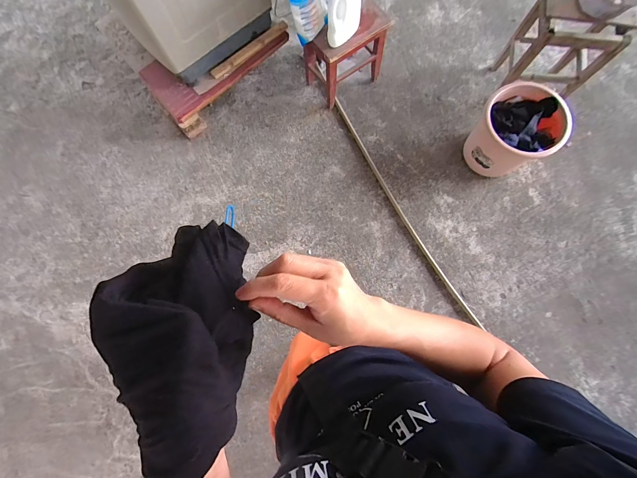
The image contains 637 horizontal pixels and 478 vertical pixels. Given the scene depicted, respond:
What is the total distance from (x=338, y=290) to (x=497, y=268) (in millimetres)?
1409

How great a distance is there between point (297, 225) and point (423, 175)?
0.67 meters

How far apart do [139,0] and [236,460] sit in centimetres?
170.1

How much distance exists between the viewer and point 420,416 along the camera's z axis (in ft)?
0.83

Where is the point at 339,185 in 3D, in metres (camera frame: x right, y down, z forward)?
(0.103, -0.264, 1.446)

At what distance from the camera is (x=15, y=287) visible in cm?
137.1

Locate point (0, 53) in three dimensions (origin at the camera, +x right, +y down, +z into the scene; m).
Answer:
(-1.707, -0.997, 1.569)

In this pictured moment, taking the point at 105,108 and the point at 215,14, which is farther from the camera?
the point at 105,108

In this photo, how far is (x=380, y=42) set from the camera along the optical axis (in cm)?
132.7

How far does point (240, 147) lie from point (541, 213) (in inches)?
60.18

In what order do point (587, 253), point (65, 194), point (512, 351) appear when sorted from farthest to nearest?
point (65, 194), point (587, 253), point (512, 351)

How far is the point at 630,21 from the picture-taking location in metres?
1.10

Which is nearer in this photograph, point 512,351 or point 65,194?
point 512,351

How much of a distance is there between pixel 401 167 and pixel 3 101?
209.0 centimetres

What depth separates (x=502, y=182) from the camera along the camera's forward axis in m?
1.45

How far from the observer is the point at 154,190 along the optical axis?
57.29 inches

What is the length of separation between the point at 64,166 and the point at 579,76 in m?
2.58

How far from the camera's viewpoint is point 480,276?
1.35 metres

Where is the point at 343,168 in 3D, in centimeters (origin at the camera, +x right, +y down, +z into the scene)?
(12.4, -35.1, 146.6)

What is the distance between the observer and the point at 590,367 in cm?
120.2

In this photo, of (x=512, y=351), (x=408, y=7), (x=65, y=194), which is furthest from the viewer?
(x=408, y=7)

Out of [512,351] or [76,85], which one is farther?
[76,85]

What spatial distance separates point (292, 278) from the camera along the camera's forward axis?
216mm
